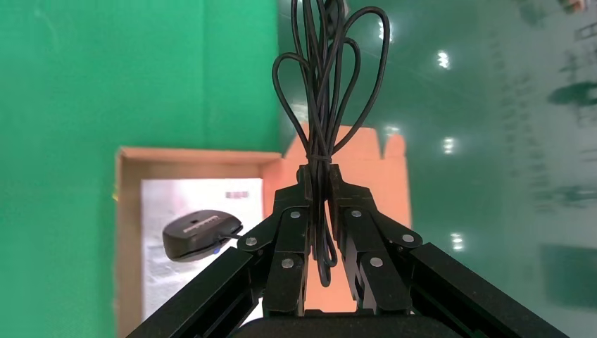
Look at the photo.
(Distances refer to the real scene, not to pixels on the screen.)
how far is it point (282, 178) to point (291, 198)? 28.3 centimetres
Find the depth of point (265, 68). 45.6 centimetres
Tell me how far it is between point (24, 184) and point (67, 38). 15.2 centimetres
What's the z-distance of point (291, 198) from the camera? 12.9 centimetres
